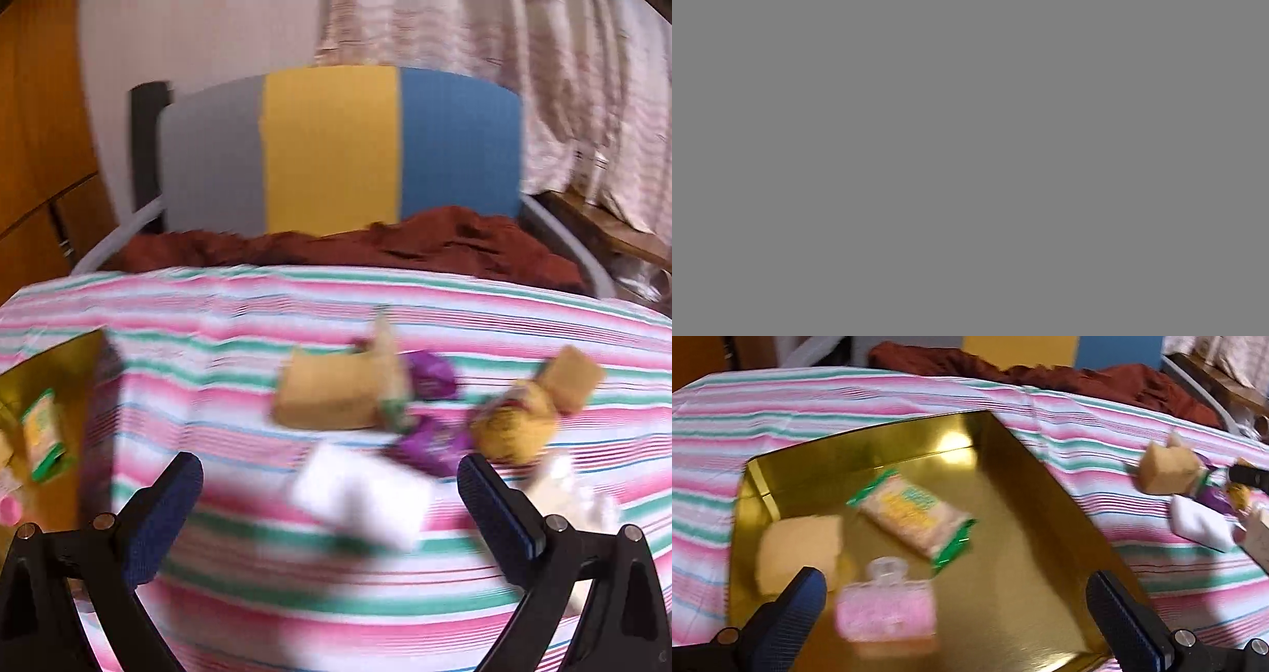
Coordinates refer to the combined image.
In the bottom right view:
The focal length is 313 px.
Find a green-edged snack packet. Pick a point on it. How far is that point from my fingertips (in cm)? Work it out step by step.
Where the fingertips would meet: pixel (954, 559), depth ≈ 13.1 cm
Green-edged snack packet: pixel (915, 516), depth ≈ 26.7 cm
Ahead = object depth - fingertip depth = 26.7 - 13.1 = 13.6 cm
Right of the fingertips ≈ -3.4 cm
Down from the fingertips ≈ -0.1 cm
Total distance = √(ahead² + right² + down²) = √(13.6² + (-3.4)² + (-0.1)²) = 14.0 cm
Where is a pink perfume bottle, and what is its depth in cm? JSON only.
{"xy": [884, 608], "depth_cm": 18.3}
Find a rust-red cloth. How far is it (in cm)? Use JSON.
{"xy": [1034, 376], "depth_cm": 52.9}
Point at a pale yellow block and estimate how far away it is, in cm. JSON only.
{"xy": [800, 554], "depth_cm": 21.0}
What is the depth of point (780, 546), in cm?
21.1
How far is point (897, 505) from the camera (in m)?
0.275
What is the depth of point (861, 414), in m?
0.420
